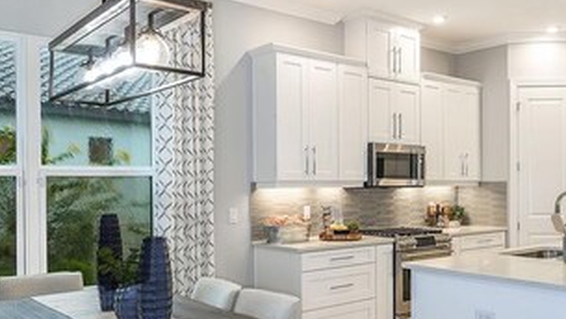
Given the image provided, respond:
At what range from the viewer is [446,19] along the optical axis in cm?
567

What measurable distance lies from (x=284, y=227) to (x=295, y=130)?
788 millimetres

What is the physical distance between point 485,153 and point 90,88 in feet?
15.2

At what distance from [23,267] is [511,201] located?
4.64m

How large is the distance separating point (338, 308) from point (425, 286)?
1527mm

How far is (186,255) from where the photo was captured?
4.39m

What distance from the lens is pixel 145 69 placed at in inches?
94.4

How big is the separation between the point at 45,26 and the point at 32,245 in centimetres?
143

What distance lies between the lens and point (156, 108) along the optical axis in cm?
449

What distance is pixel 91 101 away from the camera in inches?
143

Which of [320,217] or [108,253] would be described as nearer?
[108,253]

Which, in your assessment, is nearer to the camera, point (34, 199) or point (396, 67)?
point (34, 199)

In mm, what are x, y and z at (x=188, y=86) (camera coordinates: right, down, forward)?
(-685, -530, 4468)

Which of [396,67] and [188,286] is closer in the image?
[188,286]

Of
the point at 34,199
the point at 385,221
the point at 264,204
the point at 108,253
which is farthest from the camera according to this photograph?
the point at 385,221

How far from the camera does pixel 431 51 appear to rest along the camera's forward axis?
659 cm

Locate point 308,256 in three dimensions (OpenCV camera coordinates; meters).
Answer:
(0.20, 0.75, 4.55)

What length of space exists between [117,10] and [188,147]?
6.89 ft

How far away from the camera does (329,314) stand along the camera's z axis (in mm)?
4677

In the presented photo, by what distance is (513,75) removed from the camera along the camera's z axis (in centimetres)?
621

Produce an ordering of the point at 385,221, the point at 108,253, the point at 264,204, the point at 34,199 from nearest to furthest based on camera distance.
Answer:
the point at 108,253
the point at 34,199
the point at 264,204
the point at 385,221

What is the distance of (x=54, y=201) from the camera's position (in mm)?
4123

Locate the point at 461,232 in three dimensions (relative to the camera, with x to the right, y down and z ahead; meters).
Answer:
(1.74, 0.72, 5.70)
